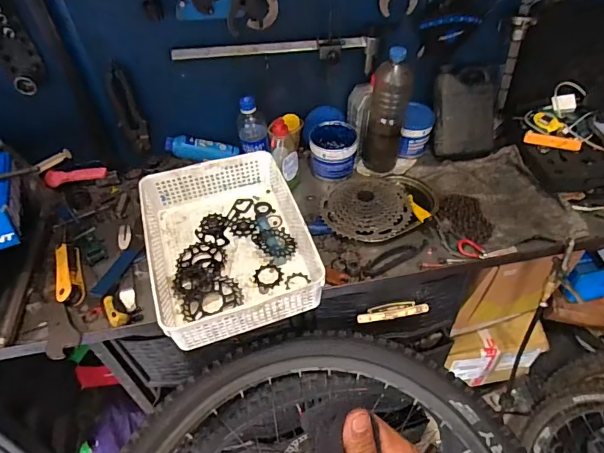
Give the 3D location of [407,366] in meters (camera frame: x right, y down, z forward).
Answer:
(0.187, 0.247, 0.746)

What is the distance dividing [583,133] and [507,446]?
26.60 inches

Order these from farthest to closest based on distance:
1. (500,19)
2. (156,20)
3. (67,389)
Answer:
(67,389) > (500,19) > (156,20)

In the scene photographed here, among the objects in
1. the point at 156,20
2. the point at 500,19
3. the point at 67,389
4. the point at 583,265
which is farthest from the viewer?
the point at 67,389

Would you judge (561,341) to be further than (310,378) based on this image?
Yes

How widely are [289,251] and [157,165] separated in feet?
1.266

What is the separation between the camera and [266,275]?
0.731 m

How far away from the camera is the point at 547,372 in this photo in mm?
1166

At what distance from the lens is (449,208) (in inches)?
33.16

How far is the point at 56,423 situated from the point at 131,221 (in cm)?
67.4

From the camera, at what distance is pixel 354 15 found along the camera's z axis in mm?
798

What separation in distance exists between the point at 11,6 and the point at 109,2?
14.6 cm

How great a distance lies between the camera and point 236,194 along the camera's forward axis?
85.8 centimetres

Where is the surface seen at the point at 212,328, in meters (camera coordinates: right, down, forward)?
(-0.127, 0.145, 0.621)

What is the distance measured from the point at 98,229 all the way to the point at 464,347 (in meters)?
0.901

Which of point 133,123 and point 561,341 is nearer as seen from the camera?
point 133,123

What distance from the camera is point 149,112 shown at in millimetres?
880

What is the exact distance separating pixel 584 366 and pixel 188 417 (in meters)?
0.973

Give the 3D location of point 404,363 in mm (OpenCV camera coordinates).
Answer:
(182, 243, 748)

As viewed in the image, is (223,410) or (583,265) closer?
(223,410)

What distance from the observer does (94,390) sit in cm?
132.6

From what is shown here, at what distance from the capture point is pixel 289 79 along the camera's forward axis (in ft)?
2.951

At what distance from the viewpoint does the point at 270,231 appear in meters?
0.780
